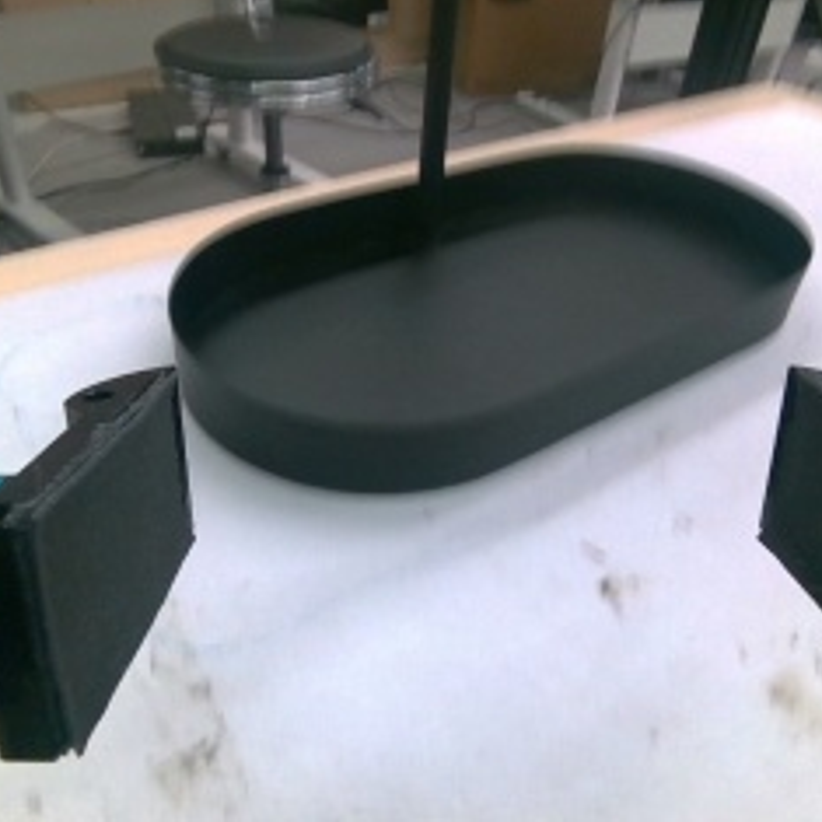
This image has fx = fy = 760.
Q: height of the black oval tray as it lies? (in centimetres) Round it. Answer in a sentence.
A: I'd say 3 centimetres.
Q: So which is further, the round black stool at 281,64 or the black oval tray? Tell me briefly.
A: Looks like the round black stool.
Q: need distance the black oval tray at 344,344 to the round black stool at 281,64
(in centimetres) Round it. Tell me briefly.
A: Straight line: 81 centimetres.
